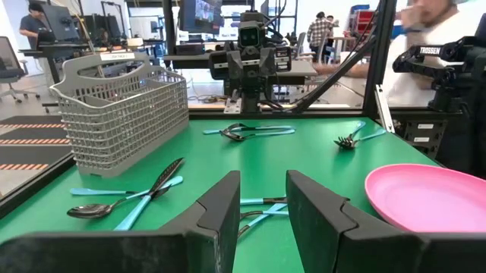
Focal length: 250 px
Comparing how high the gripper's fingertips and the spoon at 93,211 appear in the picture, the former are higher.
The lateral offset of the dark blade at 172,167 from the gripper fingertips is 149 millimetres left.
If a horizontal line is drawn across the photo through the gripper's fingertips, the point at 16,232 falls below it.
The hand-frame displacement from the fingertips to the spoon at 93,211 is 218 millimetres left, 152 millimetres down and 183 millimetres forward.
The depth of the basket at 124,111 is 452 millimetres.
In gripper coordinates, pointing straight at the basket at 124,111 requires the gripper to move down.
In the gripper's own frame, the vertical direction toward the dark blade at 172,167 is down.
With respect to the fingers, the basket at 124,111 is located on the left.
